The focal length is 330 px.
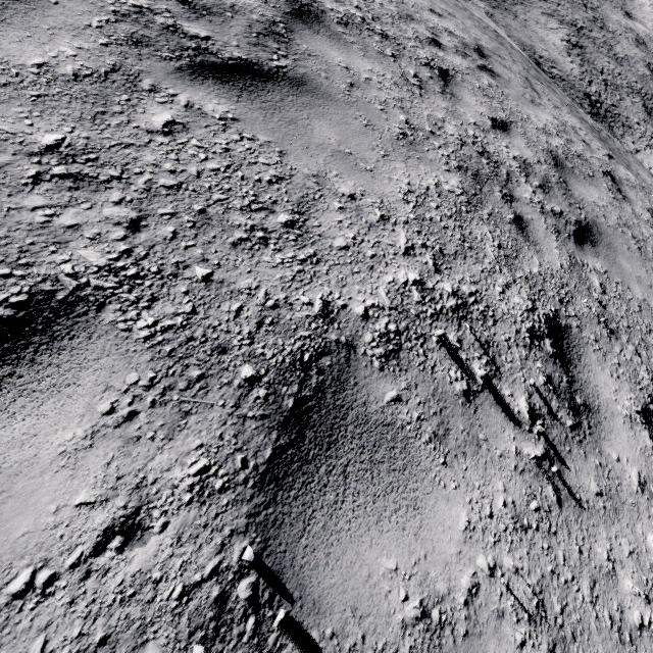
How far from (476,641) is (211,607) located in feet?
3.37

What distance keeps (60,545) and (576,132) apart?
33.6 feet

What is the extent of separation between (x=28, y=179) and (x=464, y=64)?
6485 millimetres

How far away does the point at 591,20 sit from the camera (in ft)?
224

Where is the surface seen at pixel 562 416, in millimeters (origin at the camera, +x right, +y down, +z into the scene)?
(1527, 584, 2111)

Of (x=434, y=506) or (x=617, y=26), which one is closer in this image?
(x=434, y=506)

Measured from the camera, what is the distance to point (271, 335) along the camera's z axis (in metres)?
1.49

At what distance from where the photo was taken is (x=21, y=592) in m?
0.83

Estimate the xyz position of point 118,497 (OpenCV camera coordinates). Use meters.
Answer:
(-0.64, 0.52, 1.00)

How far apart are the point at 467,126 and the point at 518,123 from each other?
70.0 inches

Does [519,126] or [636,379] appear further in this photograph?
[519,126]

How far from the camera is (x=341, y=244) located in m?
1.98

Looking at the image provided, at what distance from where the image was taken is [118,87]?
70.4 inches

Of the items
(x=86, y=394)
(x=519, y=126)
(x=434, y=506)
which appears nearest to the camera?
(x=86, y=394)

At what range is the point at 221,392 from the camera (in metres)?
1.28

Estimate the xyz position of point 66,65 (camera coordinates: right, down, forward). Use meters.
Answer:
(-1.35, -1.36, 1.70)

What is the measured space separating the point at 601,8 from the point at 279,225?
128 m

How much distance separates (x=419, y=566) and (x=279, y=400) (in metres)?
0.86

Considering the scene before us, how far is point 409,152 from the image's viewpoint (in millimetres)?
2967

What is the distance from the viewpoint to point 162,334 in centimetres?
128

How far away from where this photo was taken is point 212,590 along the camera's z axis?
0.99 m

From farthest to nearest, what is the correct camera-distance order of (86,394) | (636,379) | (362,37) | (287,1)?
(362,37), (287,1), (636,379), (86,394)

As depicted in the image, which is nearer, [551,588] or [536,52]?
[551,588]
